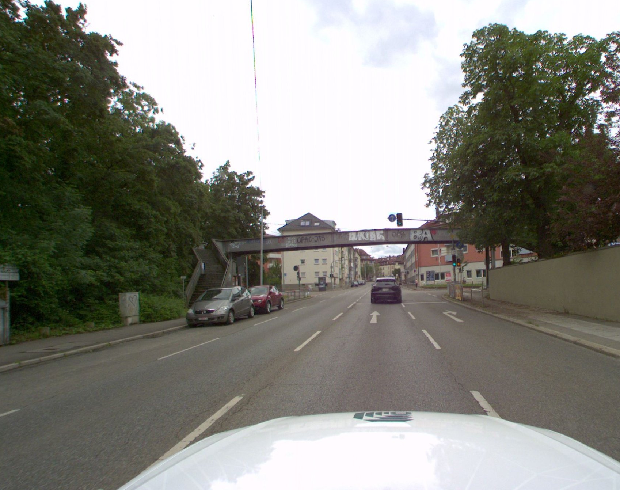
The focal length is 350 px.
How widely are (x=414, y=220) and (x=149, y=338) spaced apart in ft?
62.4

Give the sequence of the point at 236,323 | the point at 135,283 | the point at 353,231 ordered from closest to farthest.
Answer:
the point at 236,323
the point at 135,283
the point at 353,231

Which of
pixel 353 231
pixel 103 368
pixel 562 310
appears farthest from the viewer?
pixel 353 231

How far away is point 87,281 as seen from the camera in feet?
49.1

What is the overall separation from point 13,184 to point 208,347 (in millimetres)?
11958

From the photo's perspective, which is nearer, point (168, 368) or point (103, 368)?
point (168, 368)

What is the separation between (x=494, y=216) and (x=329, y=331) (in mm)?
9791

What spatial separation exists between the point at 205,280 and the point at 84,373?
20321mm

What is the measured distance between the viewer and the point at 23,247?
46.3 ft

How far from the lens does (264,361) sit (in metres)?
7.02

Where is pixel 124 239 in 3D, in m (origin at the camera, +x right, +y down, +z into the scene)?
(-8.46, -0.15, 18.86)

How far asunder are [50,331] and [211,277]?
14.8 m

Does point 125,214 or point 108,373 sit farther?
point 125,214

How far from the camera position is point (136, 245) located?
1812 centimetres

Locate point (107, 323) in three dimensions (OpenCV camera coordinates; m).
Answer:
(-7.79, 3.18, 15.73)

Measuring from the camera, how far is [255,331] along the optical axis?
12197 mm

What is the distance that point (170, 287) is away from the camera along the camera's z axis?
66.9ft

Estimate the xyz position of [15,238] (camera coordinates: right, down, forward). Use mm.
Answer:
(-9578, -97, 14101)

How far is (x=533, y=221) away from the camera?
13.7 meters

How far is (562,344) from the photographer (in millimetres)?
6851

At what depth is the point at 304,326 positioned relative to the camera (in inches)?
486

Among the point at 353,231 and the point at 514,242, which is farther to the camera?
the point at 353,231

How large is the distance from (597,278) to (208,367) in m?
10.8
